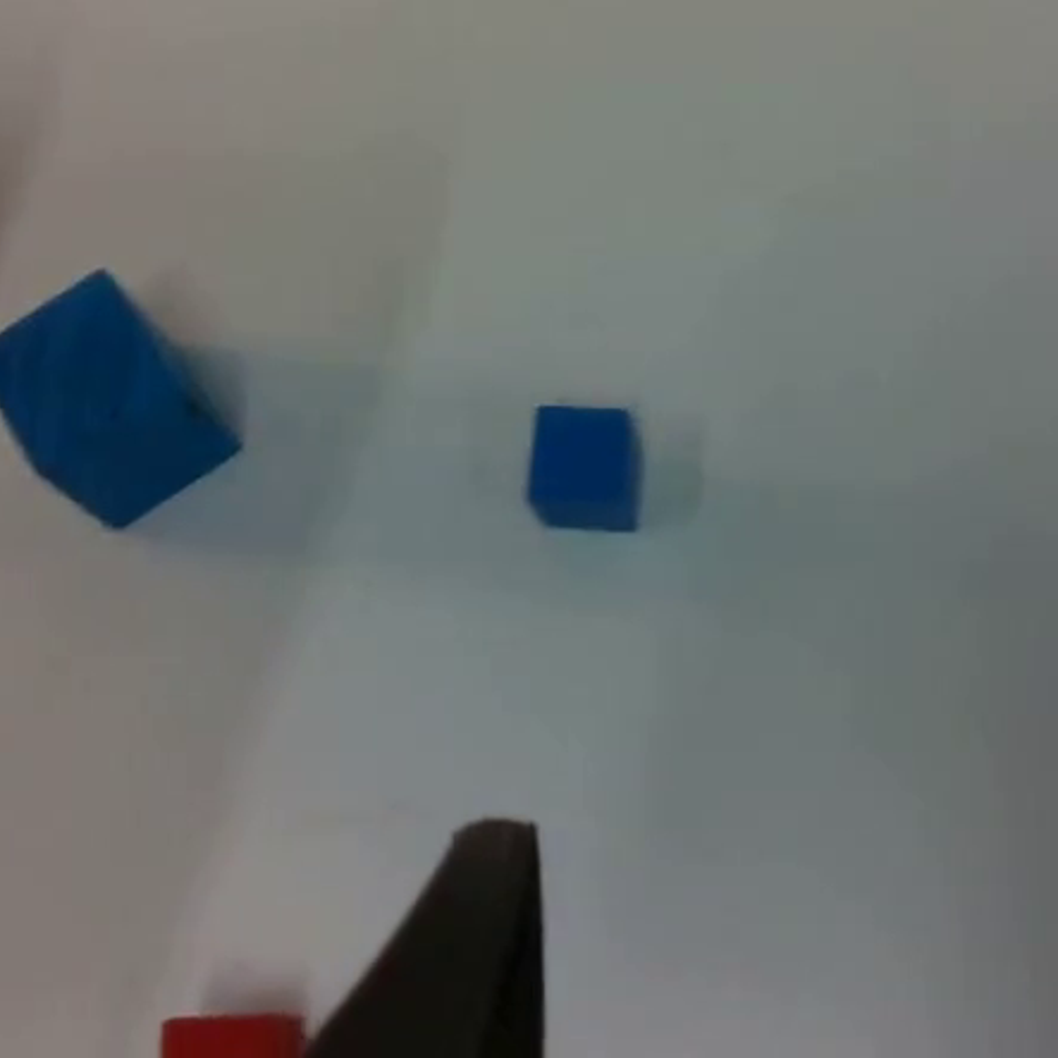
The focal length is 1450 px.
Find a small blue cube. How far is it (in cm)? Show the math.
Location: (99, 402)
Opposite edges: (40, 308), (164, 498)
Size in the image = √((164 − 40)² + (498 − 308)²) = 227 px
Actual size ≈ 6.9 cm
Distance from the camera = focal length × actual size ÷ size in the image = 1450 × 6.9 ÷ 227 = 44.1 cm
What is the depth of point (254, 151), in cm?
52.3
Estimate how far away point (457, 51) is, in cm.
52.9
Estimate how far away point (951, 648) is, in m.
0.423
